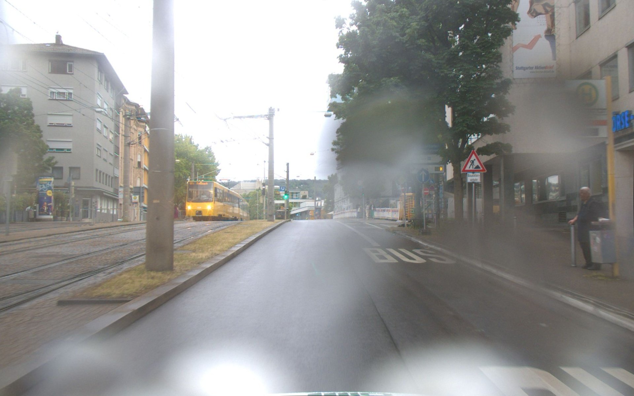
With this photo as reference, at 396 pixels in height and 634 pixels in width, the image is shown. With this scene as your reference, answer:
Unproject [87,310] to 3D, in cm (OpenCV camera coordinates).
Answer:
(-294, 138, 669)

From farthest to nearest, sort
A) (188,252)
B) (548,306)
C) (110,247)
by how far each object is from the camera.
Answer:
(110,247)
(188,252)
(548,306)

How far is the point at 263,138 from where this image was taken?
38389 mm

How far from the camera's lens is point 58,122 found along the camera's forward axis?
2232 inches

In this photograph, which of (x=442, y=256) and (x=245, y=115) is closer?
(x=442, y=256)

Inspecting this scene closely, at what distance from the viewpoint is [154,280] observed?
8455mm

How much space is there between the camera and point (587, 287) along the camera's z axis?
793cm

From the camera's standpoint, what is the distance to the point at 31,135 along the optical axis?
49864 mm

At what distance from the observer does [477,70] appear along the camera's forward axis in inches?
749

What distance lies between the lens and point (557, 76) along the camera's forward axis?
2258cm

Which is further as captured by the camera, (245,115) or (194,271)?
(245,115)

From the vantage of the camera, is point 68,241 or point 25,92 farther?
point 25,92

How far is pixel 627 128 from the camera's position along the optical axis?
18057 millimetres

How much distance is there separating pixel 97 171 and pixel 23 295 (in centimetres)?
5521

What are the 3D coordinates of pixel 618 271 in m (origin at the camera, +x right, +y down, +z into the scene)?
(5.26, 1.30, 9.46)

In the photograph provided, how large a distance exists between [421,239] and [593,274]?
10.7m

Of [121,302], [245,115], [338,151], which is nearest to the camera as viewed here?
[121,302]

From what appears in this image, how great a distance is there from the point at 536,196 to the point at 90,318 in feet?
84.4

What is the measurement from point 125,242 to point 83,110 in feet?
148

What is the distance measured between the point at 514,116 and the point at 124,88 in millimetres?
59403

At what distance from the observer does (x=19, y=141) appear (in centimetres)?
5001

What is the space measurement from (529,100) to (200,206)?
1240 inches

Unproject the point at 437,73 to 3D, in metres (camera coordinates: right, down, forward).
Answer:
(4.15, -4.18, 19.25)
